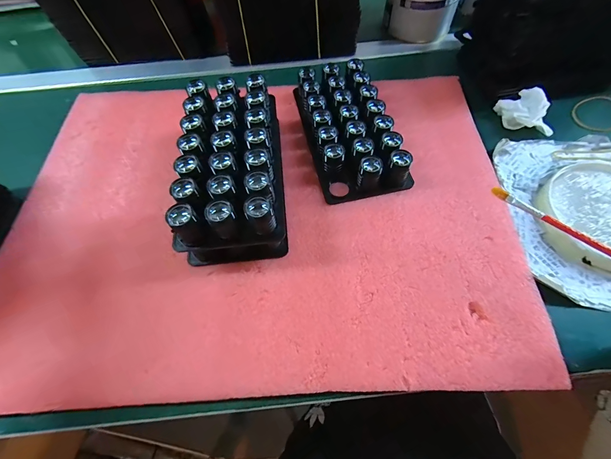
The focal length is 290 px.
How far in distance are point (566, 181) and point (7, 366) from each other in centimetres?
56.1

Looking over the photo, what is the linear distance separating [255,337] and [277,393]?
0.156ft

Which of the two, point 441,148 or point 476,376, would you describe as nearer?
point 476,376

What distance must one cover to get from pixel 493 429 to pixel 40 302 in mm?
591

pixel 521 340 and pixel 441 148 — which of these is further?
pixel 441 148

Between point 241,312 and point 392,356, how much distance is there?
0.445 ft

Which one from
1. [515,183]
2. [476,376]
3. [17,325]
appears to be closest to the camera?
[476,376]

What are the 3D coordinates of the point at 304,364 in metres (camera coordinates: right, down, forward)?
(-0.001, 0.112, 0.245)

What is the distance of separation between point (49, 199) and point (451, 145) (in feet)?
1.542

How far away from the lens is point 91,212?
1.062 ft

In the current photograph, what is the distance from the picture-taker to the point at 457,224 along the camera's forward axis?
29.9cm

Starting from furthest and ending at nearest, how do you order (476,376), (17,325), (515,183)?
(515,183), (17,325), (476,376)

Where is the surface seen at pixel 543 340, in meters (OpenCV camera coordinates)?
(0.197, 0.091, 0.243)

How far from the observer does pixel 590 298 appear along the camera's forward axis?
0.264 meters

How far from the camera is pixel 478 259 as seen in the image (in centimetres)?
28.1

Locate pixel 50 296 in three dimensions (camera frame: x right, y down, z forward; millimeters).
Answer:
(-244, 64, 281)

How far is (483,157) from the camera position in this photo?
1.104 feet

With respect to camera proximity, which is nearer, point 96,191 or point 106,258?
point 106,258

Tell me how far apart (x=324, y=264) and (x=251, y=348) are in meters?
0.100

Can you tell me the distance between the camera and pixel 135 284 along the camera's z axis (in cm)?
28.4

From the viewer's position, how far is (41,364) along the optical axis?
0.832 feet

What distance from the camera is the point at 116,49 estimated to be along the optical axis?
1.447 ft

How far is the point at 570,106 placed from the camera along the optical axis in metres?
0.383
